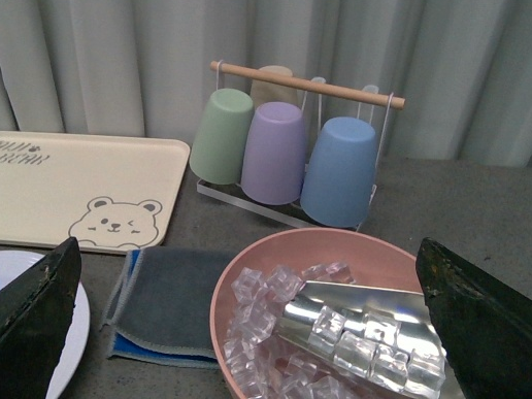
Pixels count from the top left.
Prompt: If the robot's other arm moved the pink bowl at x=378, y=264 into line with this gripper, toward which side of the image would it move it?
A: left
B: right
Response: A: left

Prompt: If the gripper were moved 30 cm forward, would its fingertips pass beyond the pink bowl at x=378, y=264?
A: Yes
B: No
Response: A: Yes

